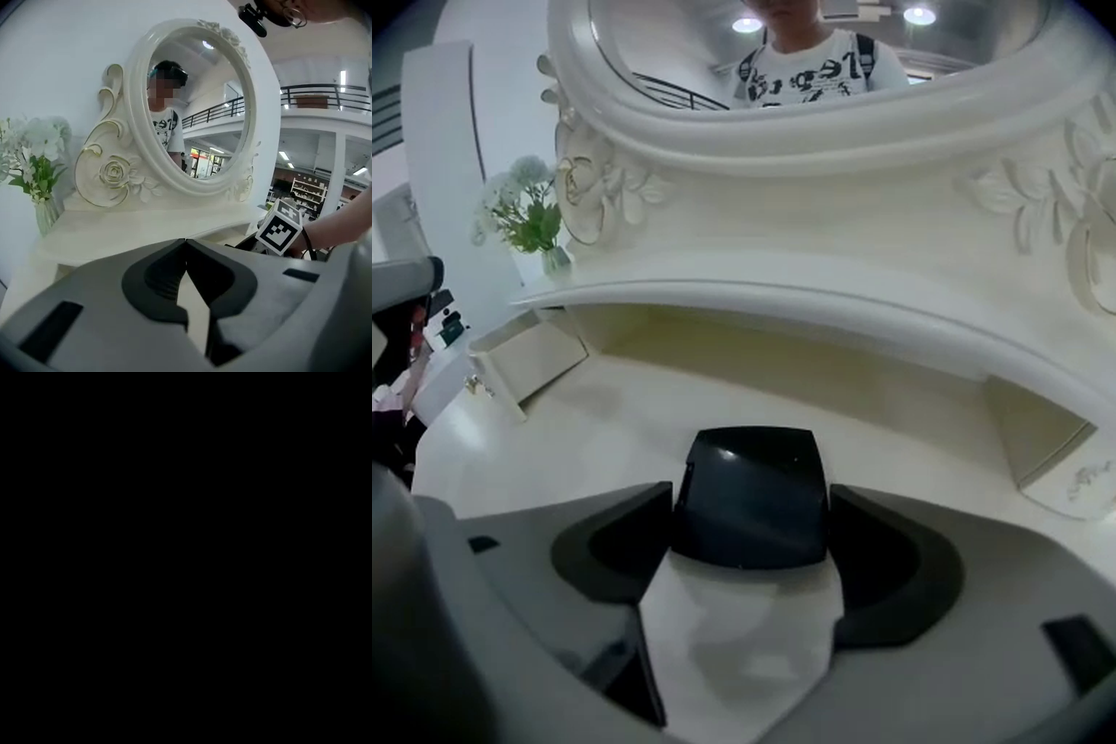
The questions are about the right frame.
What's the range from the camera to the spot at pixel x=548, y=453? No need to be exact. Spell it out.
Five inches
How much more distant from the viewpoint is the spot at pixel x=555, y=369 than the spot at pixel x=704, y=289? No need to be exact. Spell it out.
Four inches
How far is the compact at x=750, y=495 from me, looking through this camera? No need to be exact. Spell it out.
Four inches
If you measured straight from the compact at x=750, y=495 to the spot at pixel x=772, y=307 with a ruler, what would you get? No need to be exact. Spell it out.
Three inches
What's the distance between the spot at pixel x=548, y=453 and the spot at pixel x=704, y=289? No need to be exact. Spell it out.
Seven inches
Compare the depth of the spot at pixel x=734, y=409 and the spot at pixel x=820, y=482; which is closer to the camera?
The spot at pixel x=820, y=482
